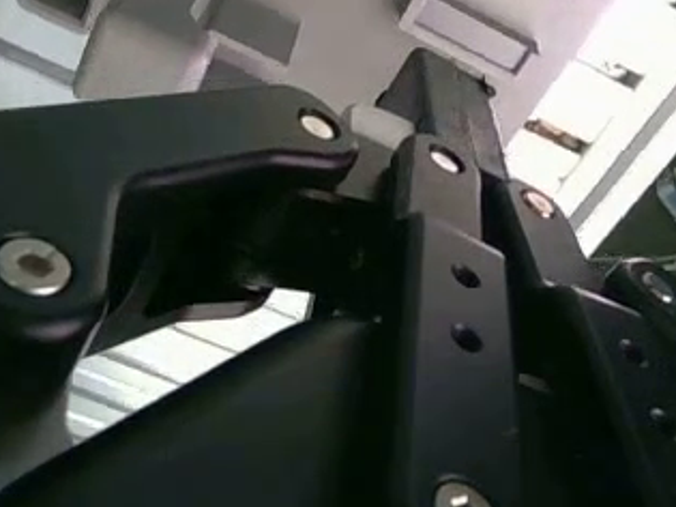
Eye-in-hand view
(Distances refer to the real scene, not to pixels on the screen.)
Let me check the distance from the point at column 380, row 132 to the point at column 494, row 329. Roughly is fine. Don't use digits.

two inches

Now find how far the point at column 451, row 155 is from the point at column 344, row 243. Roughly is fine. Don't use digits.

one inch

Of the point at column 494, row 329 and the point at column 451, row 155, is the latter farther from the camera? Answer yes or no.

yes

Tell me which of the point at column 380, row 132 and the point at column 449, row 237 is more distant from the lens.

the point at column 380, row 132

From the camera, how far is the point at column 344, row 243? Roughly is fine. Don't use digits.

five inches

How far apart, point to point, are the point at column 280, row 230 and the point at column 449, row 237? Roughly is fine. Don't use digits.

one inch

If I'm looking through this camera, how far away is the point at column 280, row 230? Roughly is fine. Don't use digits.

four inches

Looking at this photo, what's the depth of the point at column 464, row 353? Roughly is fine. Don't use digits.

three inches

